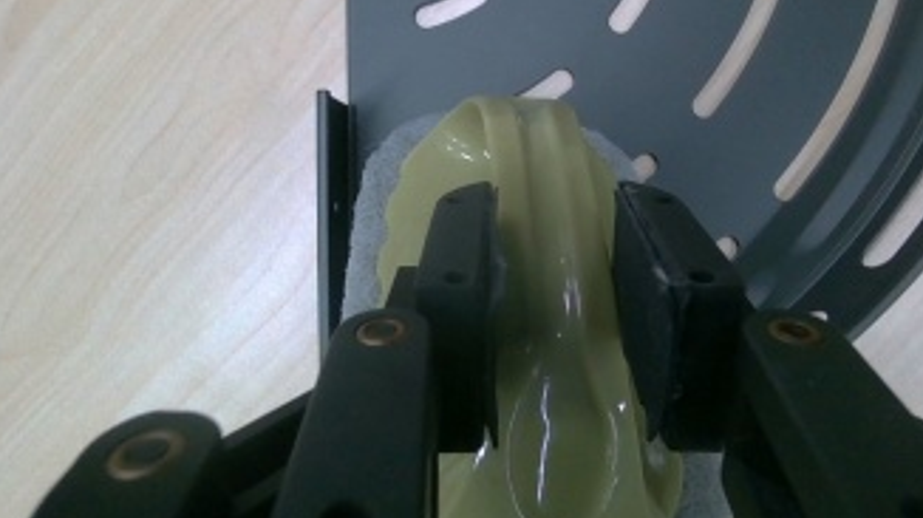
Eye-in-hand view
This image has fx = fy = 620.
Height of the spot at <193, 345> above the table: 0.0 centimetres
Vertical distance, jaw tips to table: 9.7 centimetres
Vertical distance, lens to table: 20.9 centimetres
